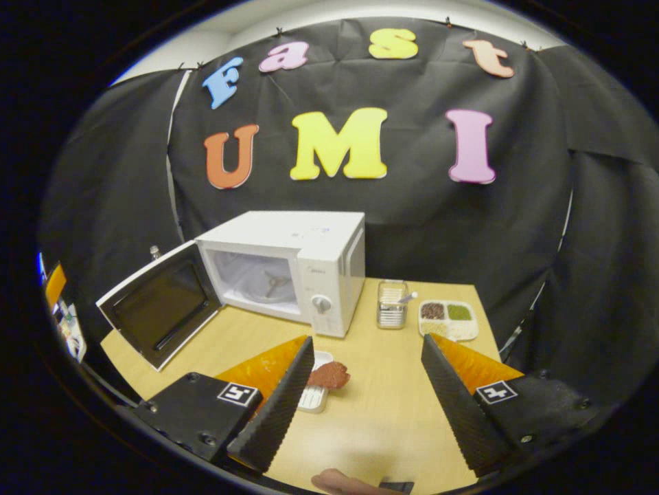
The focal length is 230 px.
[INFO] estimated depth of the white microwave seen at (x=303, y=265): 415 mm.
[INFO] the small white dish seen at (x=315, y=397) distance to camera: 306 mm.
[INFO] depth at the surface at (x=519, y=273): 628 mm.
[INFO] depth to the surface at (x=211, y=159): 789 mm.
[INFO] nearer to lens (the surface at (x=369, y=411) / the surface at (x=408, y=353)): The surface at (x=369, y=411).
